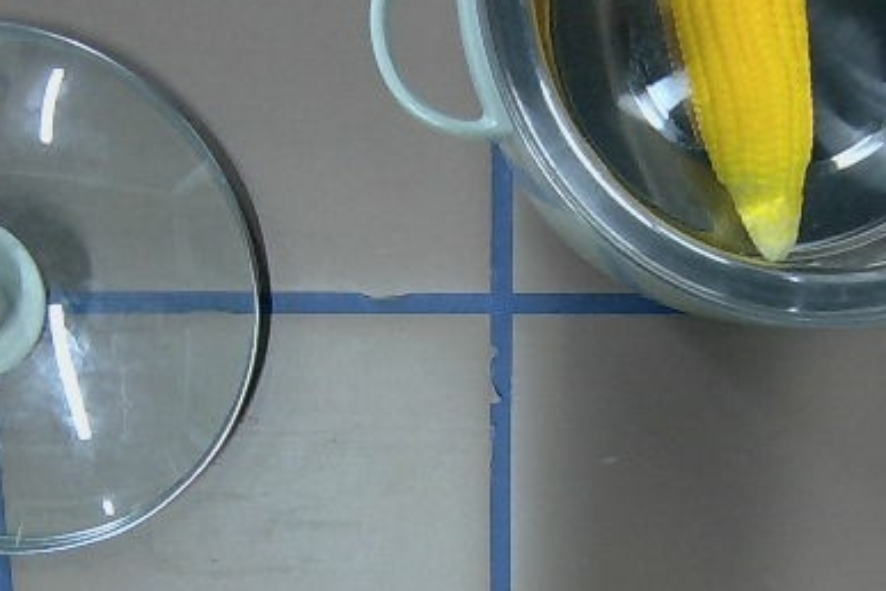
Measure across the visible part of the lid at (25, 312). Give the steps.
Physical size: about 23.9 cm
Endpoints: (25, 28), (25, 550)
Apparent size = 550 - 28 = 522 px
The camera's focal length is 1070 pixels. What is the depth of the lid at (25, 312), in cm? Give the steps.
Depth = focal length * physical size / apparent size = 1070 * 23.9 / 522 = 49.0 cm
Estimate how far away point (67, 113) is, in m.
0.48
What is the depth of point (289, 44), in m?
0.47
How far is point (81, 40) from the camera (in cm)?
47.3
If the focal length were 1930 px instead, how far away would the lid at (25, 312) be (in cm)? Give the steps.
Depth = focal length * physical size / apparent size = 1930 * 23.9 / 522 = 88.4 cm
